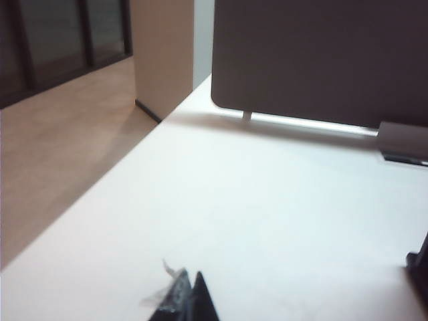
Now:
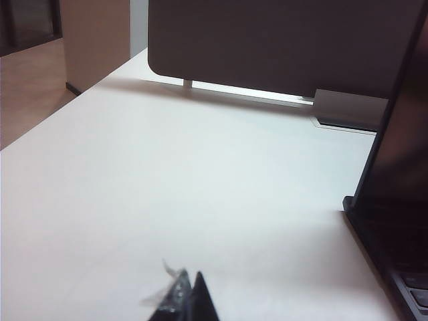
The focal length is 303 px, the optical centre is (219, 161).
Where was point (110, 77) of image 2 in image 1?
[176, 112]
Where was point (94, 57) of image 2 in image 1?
[160, 77]
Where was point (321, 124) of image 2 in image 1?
[386, 159]
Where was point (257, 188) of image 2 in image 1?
[314, 236]
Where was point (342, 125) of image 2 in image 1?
[411, 161]
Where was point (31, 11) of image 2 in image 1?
[107, 34]
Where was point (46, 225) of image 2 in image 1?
[122, 267]
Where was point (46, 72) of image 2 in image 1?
[118, 90]
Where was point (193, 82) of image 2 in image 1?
[252, 114]
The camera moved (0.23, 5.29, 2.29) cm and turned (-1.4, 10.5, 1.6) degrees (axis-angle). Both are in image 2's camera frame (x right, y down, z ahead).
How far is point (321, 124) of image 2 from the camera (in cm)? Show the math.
Match in image 1: (386, 159)
Lens distortion: small
Corrected for the turn = (386, 159) rotated by (1.4, -10.5, -1.6) degrees = (319, 148)
Parallax in y = 148 - 124 = 24 px
Pixels from centre = 148 - 161 = -13 px
Depth = (focal length * move down - pixels from centre * move ahead) / parallax = (303 * 5.29 - (-13) * 2.29) / 24 = (1602.87 - (-29.77)) / 24 = 1632.64 / 24 = 68.0 cm
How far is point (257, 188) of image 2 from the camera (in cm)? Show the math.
Match in image 1: (314, 236)
Lens distortion: small
Corrected for the turn = (314, 236) rotated by (1.4, -10.5, -1.6) degrees = (257, 224)
Parallax in y = 224 - 188 = 36 px
Pixels from centre = 224 - 161 = 63 px
Depth = (focal length * move down - pixels from centre * move ahead) / parallax = (303 * 5.29 - 63 * 2.29) / 36 = (1602.87 - 144.27) / 36 = 1458.6 / 36 = 40.5 cm
